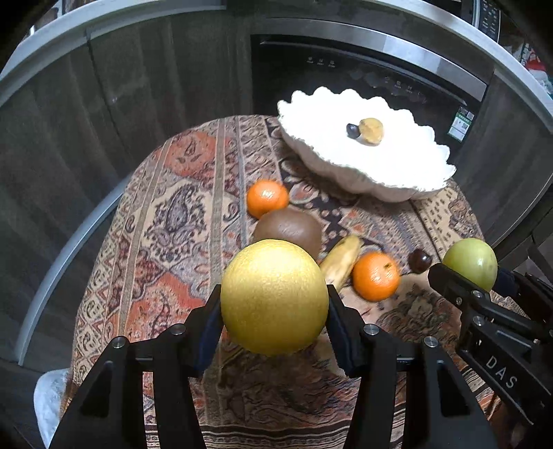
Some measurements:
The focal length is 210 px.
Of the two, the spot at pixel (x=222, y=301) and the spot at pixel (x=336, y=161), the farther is the spot at pixel (x=336, y=161).
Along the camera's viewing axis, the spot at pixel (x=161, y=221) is 23.8 cm out.
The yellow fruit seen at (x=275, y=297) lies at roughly 8.4 cm from the camera.
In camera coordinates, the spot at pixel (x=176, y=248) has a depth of 21.7 cm.
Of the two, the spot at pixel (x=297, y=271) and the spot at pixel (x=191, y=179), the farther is the spot at pixel (x=191, y=179).
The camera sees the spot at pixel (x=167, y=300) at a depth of 18.4 cm.
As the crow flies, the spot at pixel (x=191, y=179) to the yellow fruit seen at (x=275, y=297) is 25.0 cm.
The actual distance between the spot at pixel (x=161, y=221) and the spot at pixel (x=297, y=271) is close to 21.2 cm.
